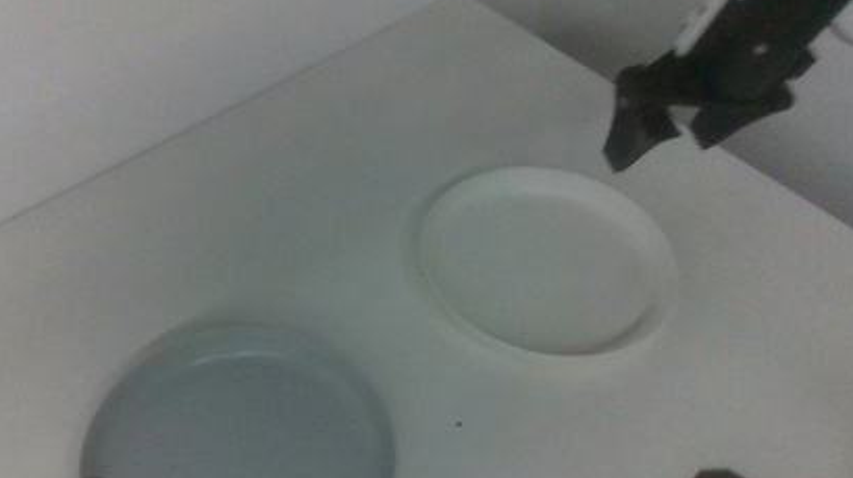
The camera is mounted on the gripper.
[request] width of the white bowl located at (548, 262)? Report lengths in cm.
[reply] 18.8 cm
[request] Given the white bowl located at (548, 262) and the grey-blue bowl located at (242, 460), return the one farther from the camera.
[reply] The white bowl
